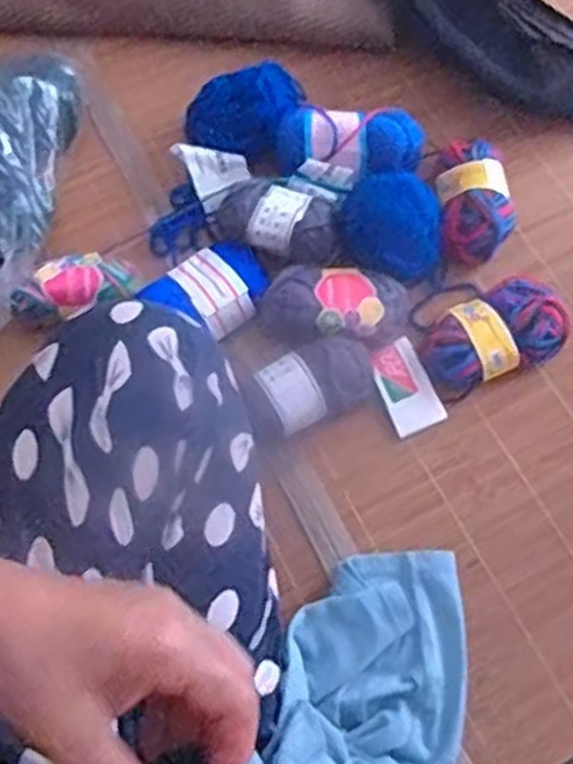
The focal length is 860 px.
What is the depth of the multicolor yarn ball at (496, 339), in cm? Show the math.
Opposite edges: (425, 369), (563, 303)
Actual size ≈ 11.7 cm
Apparent size = sqrt((563 - 425)^2 + (369 - 303)^2) = 153 px
Distance = focal length * actual size / apparent size = 860 * 11.7 / 153 = 65.8 cm
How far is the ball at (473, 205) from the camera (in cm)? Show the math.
Opposite edges: (459, 140), (481, 267)
Actual size ≈ 10.5 cm
Apparent size = sqrt((481 - 459)^2 + (267 - 140)^2) = 129 px
Distance = focal length * actual size / apparent size = 860 * 10.5 / 129 = 70.0 cm
